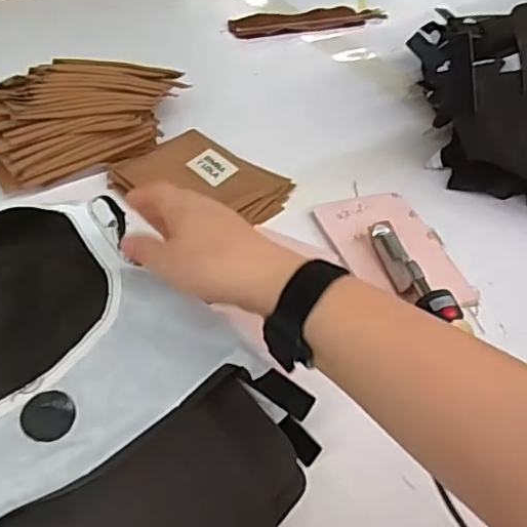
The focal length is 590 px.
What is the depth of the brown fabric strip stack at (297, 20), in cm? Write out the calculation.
Opposite edges: (227, 28), (383, 12)
Actual size ~ 29.9 cm
Size in the image = sqrt((383 - 227)**2 + (28 - 12)**2) = 157 px
Distance = focal length * actual size / size in the image = 590 * 29.9 / 157 = 112.4 cm
